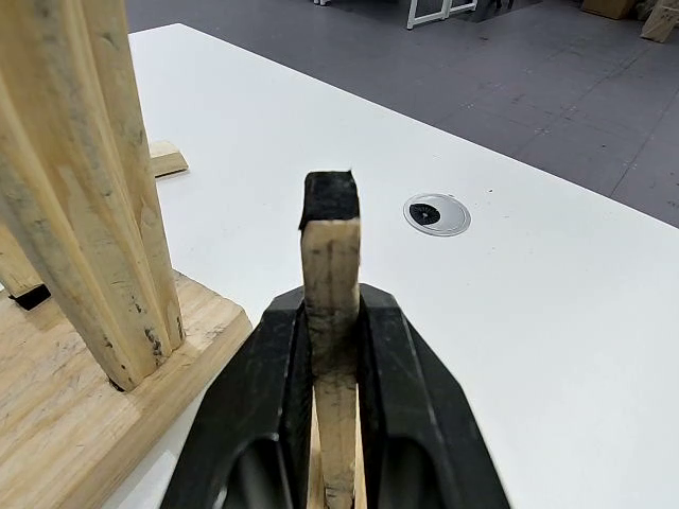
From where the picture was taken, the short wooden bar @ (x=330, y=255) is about 6.8 centimetres away.
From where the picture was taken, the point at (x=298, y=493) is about 6.0 centimetres away.
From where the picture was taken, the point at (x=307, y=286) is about 7.2 centimetres away.
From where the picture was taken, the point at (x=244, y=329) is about 20.5 centimetres away.
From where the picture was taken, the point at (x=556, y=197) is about 31.4 centimetres away.
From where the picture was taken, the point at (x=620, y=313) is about 23.2 centimetres away.
